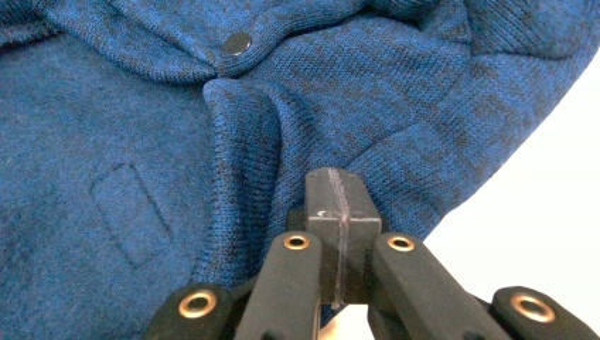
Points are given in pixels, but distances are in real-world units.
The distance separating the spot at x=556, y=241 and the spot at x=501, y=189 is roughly 0.037m.
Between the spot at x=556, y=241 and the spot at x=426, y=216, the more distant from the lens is the spot at x=556, y=241.
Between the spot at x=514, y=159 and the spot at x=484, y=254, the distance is 0.035m.
